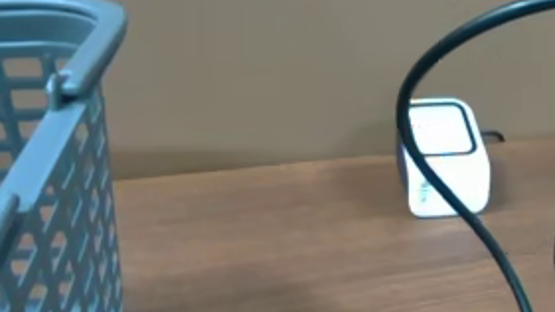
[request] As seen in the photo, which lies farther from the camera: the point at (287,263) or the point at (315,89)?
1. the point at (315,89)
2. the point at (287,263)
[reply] 1
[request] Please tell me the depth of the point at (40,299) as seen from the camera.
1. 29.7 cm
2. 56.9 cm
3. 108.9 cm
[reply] 1
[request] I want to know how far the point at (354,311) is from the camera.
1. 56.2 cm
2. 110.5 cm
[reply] 1
